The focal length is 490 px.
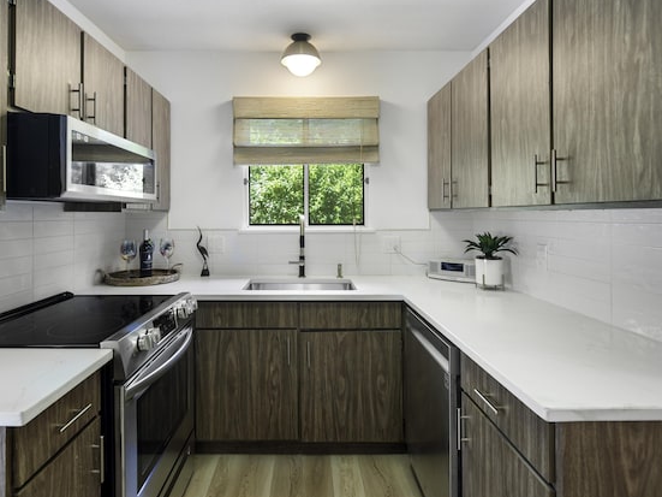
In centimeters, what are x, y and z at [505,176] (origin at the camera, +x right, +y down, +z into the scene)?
(72, -30, 202)

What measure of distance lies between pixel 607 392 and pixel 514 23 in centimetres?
143

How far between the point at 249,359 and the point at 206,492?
0.66 m

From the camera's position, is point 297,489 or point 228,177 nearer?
point 297,489

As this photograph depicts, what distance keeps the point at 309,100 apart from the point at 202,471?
225cm

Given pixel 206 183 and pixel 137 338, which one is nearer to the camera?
pixel 137 338

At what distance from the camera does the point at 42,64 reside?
1.75m

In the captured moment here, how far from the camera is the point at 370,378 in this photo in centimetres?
261

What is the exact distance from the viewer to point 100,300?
2.37 metres

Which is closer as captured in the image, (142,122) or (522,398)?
(522,398)

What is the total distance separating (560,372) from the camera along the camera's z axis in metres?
1.25

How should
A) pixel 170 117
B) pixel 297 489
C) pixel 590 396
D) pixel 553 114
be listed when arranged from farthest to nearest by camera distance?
1. pixel 170 117
2. pixel 297 489
3. pixel 553 114
4. pixel 590 396

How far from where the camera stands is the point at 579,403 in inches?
41.2

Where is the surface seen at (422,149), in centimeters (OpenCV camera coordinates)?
(61, -65, 326)

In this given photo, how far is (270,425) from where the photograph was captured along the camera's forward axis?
260 cm

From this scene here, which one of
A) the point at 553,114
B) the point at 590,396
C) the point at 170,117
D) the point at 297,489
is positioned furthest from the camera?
the point at 170,117

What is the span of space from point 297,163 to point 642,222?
6.72 ft

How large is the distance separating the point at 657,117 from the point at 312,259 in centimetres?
232

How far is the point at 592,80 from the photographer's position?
139 cm

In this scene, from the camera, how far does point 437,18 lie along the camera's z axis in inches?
108

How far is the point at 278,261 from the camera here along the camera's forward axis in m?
3.26

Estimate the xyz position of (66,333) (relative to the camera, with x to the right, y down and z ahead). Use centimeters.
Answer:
(-93, 30, 171)

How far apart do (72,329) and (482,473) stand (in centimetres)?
149
